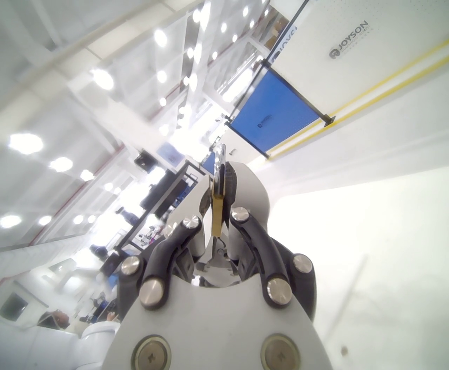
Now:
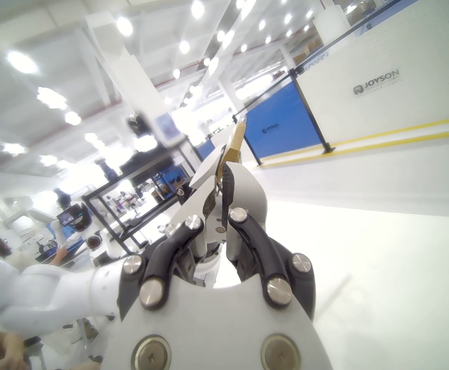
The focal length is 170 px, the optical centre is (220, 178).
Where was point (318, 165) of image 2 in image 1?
[322, 140]
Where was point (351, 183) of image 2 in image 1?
[362, 147]
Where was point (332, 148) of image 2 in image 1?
[332, 118]
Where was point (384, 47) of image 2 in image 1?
[344, 4]
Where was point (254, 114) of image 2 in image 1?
[246, 112]
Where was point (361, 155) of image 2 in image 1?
[363, 114]
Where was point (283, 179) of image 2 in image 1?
[295, 165]
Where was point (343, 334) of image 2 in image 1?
[369, 317]
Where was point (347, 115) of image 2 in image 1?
[334, 81]
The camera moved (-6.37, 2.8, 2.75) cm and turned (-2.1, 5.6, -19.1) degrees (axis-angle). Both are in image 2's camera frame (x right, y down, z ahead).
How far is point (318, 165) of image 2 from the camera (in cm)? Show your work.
Same point in image 1: (322, 140)
Lens distortion: small
With the camera's turn undone = (322, 140) rotated by (2.1, -5.6, 19.1) degrees = (309, 167)
Disparity in x = 309 − 318 = -9 px, too small to triangulate
Estimated depth ≈ 206.5 cm
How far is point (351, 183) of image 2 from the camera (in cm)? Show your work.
Same point in image 1: (362, 147)
Lens distortion: too large to triangulate
Estimated depth ≈ 145.3 cm
